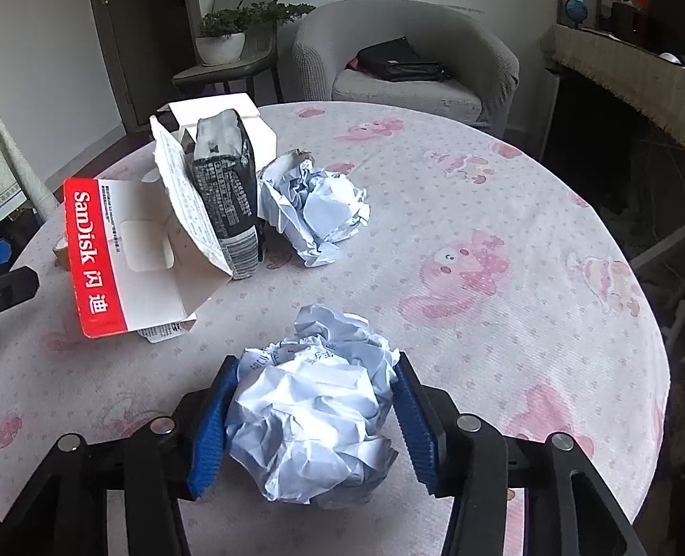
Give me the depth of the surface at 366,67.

Approximately 110.0 centimeters.

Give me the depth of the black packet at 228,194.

Approximately 12.8 centimeters.

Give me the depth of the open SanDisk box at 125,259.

Approximately 11.5 centimeters.

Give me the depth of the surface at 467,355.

Approximately 13.6 centimeters.

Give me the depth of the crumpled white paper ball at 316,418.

Approximately 8.8 centimeters.

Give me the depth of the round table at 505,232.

Approximately 19.3 centimeters.

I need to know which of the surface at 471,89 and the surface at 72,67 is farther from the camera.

The surface at 72,67, by depth.

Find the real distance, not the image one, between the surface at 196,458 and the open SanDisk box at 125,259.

It's about 8.9 centimeters.

